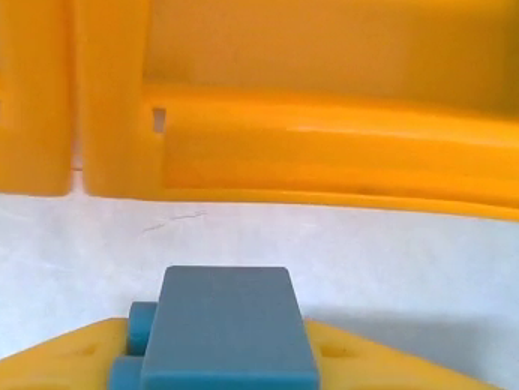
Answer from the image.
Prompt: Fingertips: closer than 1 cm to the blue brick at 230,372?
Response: no

